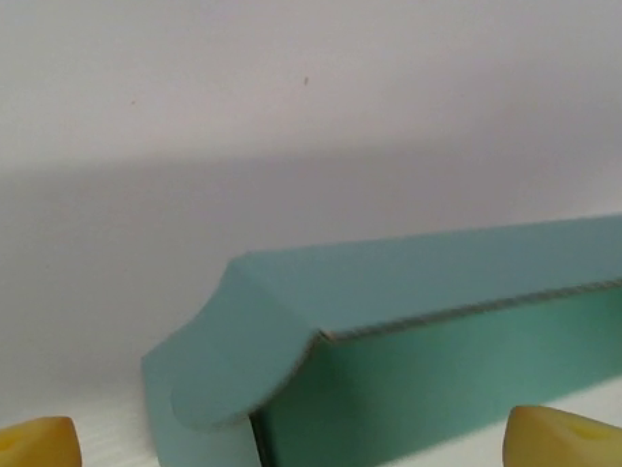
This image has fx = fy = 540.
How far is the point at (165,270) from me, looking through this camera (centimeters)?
22.1 cm

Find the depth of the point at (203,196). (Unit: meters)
0.240 m

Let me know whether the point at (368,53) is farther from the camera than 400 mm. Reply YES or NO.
NO

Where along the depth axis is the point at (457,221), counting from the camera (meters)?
0.300 m

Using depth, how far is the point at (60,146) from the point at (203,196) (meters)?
0.064 m

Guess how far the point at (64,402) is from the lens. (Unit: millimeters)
187 mm

